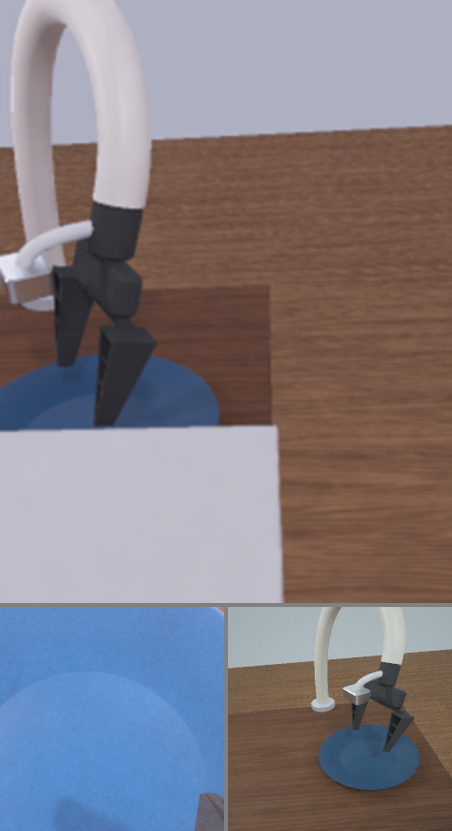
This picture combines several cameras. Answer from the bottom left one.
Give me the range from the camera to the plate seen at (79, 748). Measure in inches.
Roughly 6.7 inches.
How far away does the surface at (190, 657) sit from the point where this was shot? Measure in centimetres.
Around 17.1 centimetres.
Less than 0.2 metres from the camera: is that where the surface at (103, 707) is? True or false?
true
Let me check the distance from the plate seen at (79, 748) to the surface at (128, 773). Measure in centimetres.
About 3.3 centimetres.
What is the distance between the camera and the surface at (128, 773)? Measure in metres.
The depth is 0.171 metres.
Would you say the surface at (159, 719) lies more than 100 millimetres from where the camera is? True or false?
true
